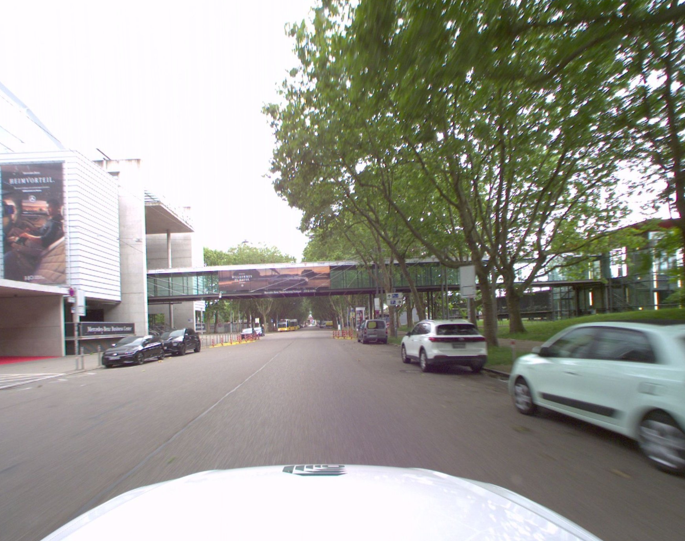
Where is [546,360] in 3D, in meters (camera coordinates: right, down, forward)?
(3.06, 1.38, 5.96)

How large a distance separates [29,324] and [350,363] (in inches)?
937

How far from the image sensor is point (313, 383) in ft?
31.3

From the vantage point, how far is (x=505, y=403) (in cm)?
716

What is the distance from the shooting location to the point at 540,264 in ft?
91.2

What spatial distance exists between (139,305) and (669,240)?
1451 inches

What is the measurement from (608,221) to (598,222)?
1.87 meters

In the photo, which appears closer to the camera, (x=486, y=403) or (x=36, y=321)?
(x=486, y=403)

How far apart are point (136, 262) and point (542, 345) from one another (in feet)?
118

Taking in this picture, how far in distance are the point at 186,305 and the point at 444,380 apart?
44415mm

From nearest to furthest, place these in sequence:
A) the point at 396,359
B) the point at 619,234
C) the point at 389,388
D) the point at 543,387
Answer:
the point at 543,387, the point at 389,388, the point at 396,359, the point at 619,234

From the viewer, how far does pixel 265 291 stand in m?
39.5

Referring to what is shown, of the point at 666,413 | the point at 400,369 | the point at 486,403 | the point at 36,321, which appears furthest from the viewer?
the point at 36,321

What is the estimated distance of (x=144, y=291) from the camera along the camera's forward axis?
33899 millimetres

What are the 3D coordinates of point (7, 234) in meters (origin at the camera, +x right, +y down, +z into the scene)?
(-23.96, -2.57, 25.62)

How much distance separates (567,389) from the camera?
5406 millimetres

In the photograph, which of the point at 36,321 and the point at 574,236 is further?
the point at 574,236

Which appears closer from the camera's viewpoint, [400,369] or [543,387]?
[543,387]

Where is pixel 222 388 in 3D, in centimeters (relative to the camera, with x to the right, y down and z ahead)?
(-296, 287, 885)

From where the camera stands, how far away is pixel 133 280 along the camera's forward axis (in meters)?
33.9

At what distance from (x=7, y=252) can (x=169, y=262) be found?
2005 cm

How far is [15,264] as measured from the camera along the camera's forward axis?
25.3 m

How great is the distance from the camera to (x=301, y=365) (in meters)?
13.9
